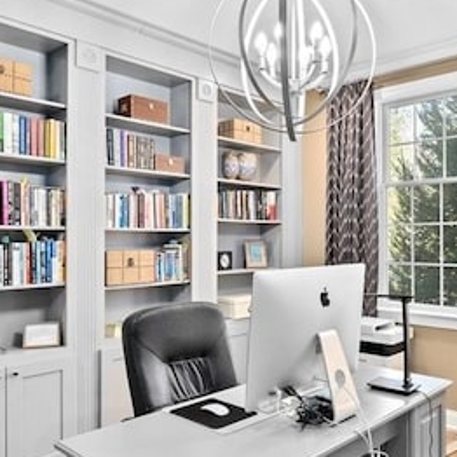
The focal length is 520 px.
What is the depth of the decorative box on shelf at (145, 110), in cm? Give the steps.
Edge pixels: (115, 103), (169, 112)
Actual size ≈ 37.2 cm
Size in the image = √((169 - 115)² + (112 - 103)²) = 55 px
Distance from the camera = focal length · actual size / size in the image = 520 · 37.2 / 55 = 351.7 cm
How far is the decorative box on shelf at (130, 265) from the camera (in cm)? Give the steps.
Edge pixels: (105, 267), (155, 267)
Actual size ≈ 32.7 cm
Size in the image = 155 - 105 = 50 px
Distance from the camera = focal length · actual size / size in the image = 520 · 32.7 / 50 = 340.1 cm
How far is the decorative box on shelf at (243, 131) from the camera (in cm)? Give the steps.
Edge pixels: (218, 126), (262, 134)
Actual size ≈ 36.3 cm
Size in the image = √((262 - 218)² + (134 - 126)²) = 45 px
Distance from the camera = focal length · actual size / size in the image = 520 · 36.3 / 45 = 419.5 cm
